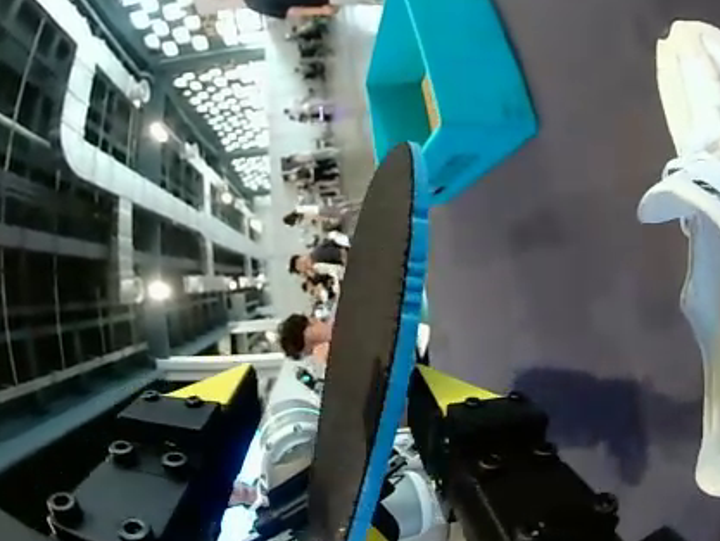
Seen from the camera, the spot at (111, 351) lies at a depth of 507 centimeters.
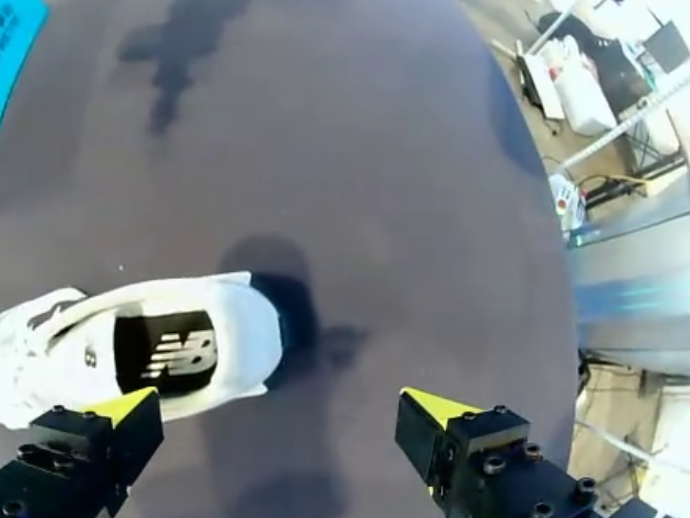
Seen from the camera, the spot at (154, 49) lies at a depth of 26 centimeters.
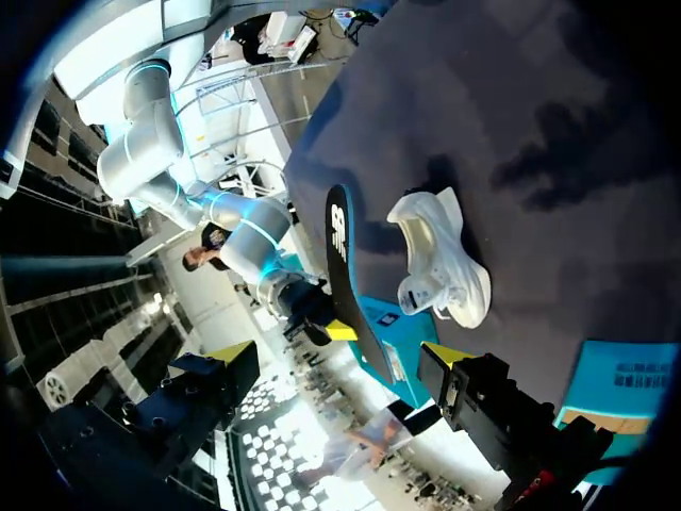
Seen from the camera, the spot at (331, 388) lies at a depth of 609 centimeters.
